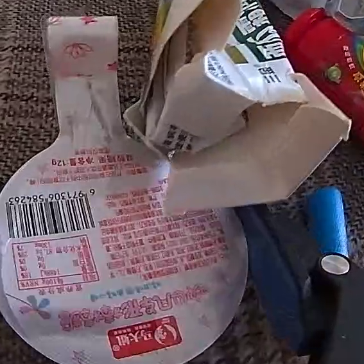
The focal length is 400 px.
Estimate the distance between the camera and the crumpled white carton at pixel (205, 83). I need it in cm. 8.3 cm
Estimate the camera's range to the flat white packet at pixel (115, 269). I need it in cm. 9.9 cm
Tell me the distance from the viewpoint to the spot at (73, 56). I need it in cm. 10.4 cm
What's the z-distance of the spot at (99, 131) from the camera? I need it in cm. 11.0 cm
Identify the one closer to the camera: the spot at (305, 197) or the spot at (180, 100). the spot at (180, 100)
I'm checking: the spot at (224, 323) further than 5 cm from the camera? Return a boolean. true
